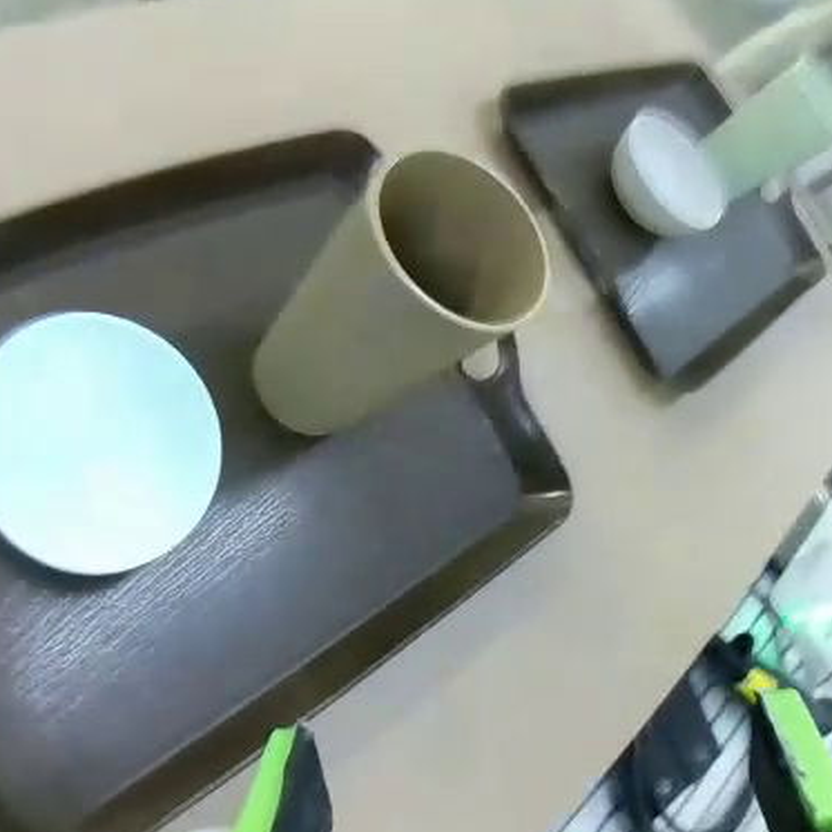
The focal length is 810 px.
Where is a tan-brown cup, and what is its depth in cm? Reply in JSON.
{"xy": [444, 246], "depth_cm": 37.9}
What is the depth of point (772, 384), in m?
0.753
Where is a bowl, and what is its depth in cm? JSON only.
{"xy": [661, 172], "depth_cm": 68.2}
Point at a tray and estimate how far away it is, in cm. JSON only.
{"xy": [81, 703], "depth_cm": 31.4}
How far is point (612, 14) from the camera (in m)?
0.818
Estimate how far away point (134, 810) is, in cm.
30.2
